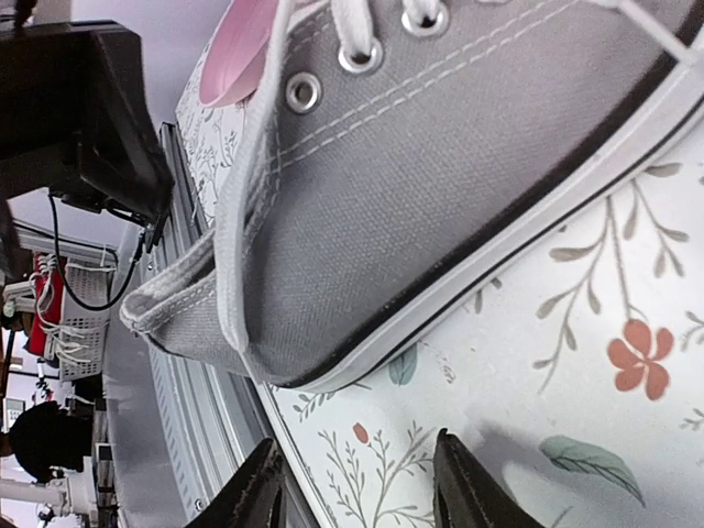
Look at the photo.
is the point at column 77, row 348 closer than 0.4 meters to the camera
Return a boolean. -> False
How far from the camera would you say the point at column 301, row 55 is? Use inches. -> Around 2.9 inches.
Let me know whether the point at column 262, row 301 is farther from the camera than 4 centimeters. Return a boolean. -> True
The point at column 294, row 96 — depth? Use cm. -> Around 7.8 centimeters.
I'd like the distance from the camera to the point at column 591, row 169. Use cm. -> Around 6.8 centimeters.
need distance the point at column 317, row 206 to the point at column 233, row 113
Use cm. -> Around 25.1 centimeters.
